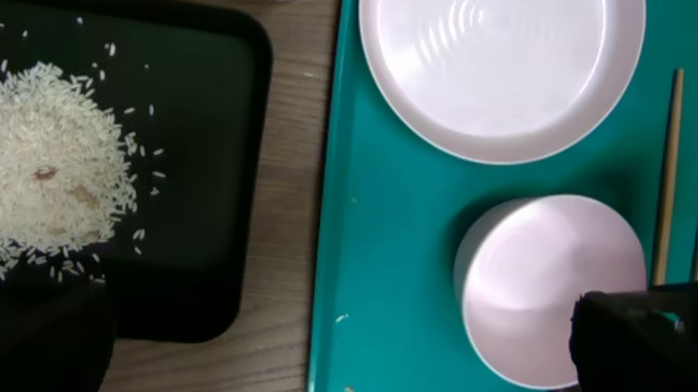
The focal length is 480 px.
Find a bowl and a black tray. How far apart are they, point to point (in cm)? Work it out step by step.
Bowl: pixel (548, 249), depth ~ 32.8 cm
Black tray: pixel (174, 286), depth ~ 29.8 cm
Difference across the image ~ 24.6 cm
Depth difference = 32.8 - 29.8 = 3.0 cm
Straight-line distance = sqrt(difference across the image**2 + depth difference**2) = sqrt(24.6**2 + 3.0**2) = 24.8 cm
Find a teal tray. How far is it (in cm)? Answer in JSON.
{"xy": [408, 193], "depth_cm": 31.5}
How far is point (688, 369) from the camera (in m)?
0.065
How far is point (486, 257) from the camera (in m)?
0.319
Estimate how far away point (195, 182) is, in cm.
29.4
